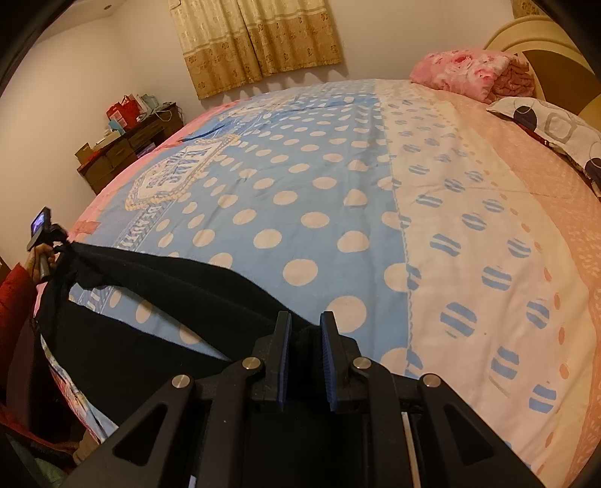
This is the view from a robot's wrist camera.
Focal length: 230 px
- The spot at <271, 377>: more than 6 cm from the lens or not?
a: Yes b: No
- a
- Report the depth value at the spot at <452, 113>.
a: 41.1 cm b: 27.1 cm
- a
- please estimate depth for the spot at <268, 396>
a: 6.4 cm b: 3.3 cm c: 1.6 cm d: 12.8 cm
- a
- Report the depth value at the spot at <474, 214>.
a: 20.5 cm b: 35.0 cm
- a
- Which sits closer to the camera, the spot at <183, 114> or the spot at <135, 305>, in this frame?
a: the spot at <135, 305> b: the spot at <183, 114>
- a
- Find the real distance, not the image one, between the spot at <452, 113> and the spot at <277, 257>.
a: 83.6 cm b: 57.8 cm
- b
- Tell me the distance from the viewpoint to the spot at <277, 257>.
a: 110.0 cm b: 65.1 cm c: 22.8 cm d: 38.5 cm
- c
